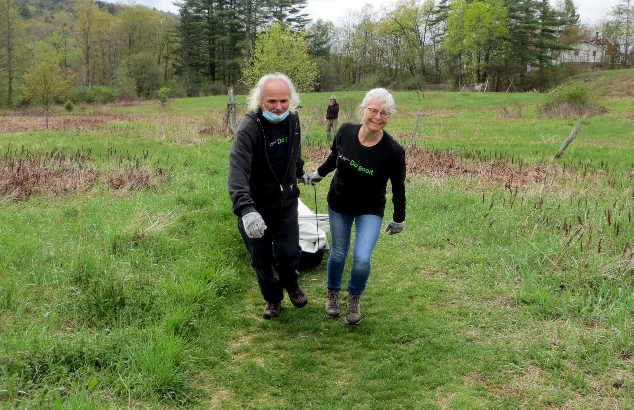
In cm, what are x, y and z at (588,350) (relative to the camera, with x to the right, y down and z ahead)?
(199, 107, 313)

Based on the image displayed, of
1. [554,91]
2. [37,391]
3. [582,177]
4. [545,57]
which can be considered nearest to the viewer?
[37,391]

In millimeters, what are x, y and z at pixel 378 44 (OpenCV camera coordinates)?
(9461, -24706, 65688)

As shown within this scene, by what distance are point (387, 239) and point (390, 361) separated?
2971 millimetres

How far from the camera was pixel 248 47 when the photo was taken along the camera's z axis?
53.2 meters

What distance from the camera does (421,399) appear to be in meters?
2.84

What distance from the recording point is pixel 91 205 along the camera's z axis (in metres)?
6.04

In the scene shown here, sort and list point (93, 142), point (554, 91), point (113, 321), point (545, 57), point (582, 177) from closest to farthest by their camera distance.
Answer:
point (113, 321) < point (582, 177) < point (93, 142) < point (554, 91) < point (545, 57)

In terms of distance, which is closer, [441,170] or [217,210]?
[217,210]

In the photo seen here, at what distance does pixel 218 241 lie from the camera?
5371 millimetres

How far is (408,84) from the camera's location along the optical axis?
186 ft

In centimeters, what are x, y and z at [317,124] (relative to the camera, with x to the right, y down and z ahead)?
(3, -415, 2195)

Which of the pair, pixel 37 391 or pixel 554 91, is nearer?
pixel 37 391

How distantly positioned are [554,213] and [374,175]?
370 cm

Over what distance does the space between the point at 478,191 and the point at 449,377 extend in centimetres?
527

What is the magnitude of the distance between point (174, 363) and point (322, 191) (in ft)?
21.2

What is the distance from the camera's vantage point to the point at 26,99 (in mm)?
35219

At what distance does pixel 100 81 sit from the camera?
2397 inches

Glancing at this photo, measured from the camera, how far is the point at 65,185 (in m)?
6.77

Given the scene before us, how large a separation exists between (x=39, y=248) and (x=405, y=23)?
66.3 meters

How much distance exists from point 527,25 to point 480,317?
5678 centimetres

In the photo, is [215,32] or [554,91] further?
[215,32]

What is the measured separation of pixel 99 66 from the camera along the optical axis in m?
60.5
